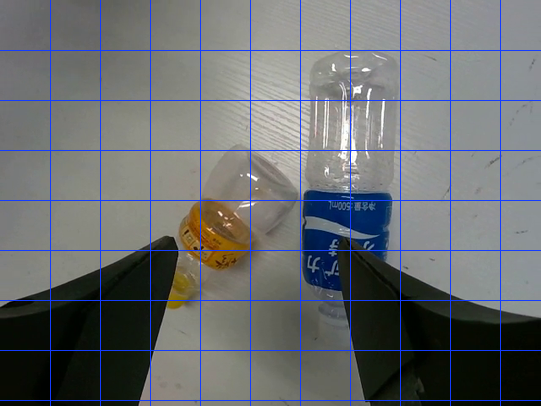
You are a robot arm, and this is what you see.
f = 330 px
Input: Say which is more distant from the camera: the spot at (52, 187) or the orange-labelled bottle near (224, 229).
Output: the spot at (52, 187)
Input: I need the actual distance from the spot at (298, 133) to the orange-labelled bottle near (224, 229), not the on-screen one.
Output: 108 mm
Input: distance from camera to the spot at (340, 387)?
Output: 287 mm
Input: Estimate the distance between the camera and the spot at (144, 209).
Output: 310 mm
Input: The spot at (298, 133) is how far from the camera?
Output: 286 mm
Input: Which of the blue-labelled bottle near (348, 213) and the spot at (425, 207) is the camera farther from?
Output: the spot at (425, 207)
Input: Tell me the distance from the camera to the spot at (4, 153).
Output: 332 mm
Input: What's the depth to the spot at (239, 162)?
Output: 244 mm
